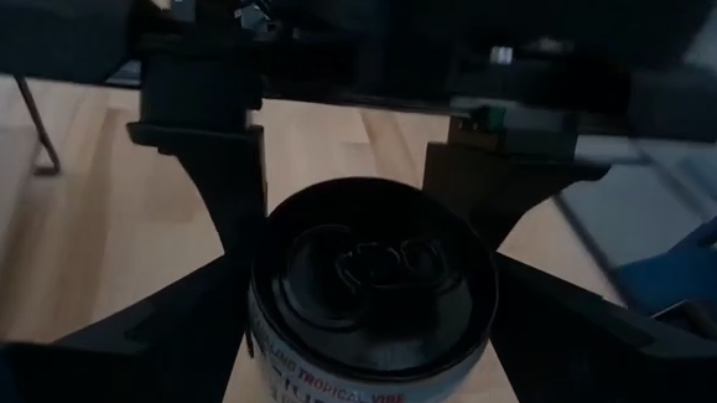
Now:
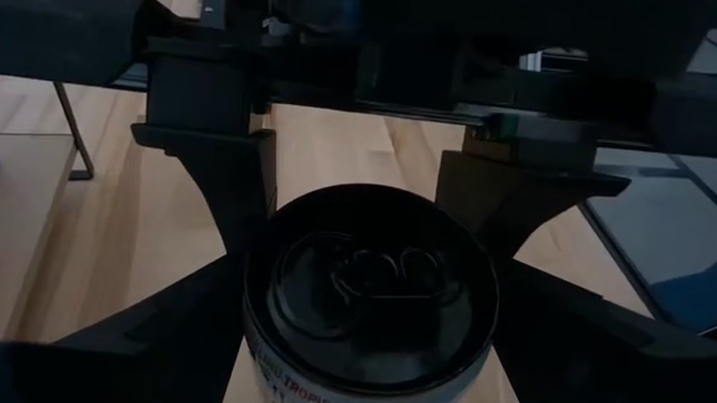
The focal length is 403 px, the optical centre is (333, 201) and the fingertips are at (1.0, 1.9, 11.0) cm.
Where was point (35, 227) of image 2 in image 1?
out of view
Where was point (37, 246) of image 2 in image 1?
[0, 246]
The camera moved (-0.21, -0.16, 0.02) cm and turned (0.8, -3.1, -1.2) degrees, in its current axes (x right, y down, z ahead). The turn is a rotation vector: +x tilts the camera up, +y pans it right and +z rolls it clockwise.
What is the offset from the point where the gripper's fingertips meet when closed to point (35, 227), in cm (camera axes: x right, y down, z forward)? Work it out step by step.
Same point in image 1: out of view, so can't triangulate
Depth ≈ 26.8 cm
Right of the camera ≈ -20.1 cm
Down from the camera ≈ 1.8 cm
From the fingertips = (right, down, depth) - fingertips = (-20.1, 1.8, 26.8) - (1.0, 1.9, 11.0) = (-21.1, -0.1, 15.8) cm
Between the fingers? no
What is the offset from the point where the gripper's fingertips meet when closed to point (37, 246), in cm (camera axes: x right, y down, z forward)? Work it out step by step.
Same point in image 1: (0, 246)
Lens distortion: small
With the camera's turn undone = (0, 246) rotated by (-0.8, 3.1, 1.2) degrees = (34, 243)
Shift in x = 34 - 37 = -3 px, too small to triangulate
Depth ≈ 26.2 cm
Right of the camera ≈ -19.5 cm
Down from the camera ≈ 2.9 cm
From the fingertips = (right, down, depth) - fingertips = (-19.5, 2.9, 26.2) - (1.0, 1.9, 11.0) = (-20.5, 1.0, 15.2) cm
Between the fingers? no
